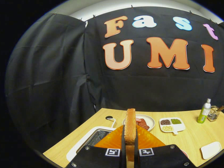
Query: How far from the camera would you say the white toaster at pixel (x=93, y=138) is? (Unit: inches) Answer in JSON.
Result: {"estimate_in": 9}
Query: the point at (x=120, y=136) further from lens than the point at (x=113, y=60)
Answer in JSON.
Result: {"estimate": false}
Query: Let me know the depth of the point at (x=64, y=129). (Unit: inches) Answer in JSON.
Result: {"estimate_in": 28}
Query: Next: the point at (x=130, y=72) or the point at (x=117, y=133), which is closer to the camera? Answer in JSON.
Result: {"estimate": "point at (x=117, y=133)"}
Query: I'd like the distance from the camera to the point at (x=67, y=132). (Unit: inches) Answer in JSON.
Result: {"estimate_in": 29}
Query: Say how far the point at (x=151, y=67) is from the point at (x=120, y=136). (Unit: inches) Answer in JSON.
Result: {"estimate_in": 28}
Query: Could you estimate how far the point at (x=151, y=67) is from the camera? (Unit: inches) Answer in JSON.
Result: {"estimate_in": 26}
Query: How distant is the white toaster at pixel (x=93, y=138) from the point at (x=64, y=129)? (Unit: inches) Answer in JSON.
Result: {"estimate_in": 30}
